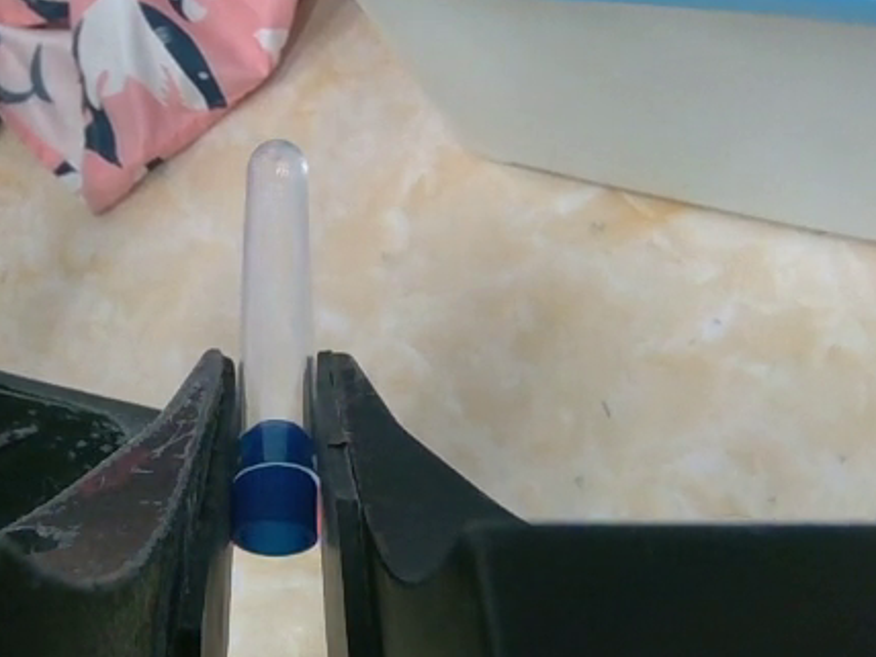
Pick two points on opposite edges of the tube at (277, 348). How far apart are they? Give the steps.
Physical size: about 1.1 cm
Edges: (241, 347), (313, 350)
Apparent size = sqrt((313 - 241)^2 + (350 - 347)^2) = 72 px
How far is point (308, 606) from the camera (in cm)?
37.8
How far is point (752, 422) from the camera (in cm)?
33.3
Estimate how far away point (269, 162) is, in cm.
17.3
